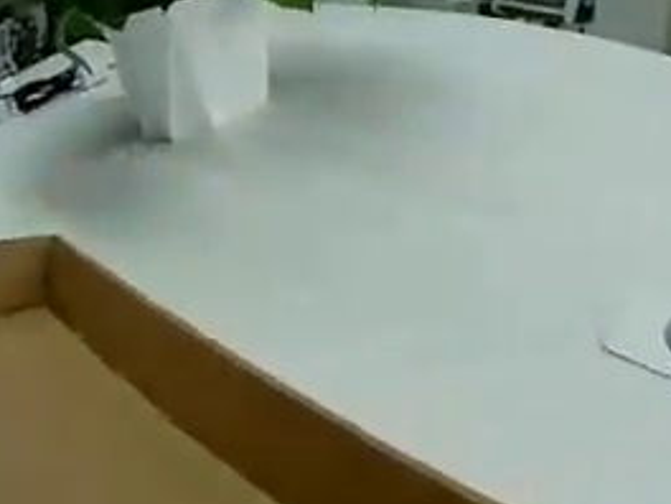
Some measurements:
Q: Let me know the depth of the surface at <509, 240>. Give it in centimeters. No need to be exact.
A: Close to 28 centimeters.
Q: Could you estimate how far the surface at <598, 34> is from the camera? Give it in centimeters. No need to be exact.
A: Somewhere near 247 centimeters.
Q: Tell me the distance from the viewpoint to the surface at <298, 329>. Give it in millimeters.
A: I'd say 251 millimeters.
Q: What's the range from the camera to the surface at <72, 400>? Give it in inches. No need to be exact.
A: Around 9 inches.
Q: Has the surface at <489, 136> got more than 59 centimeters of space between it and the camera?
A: No.
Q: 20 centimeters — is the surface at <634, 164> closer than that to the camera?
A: No.
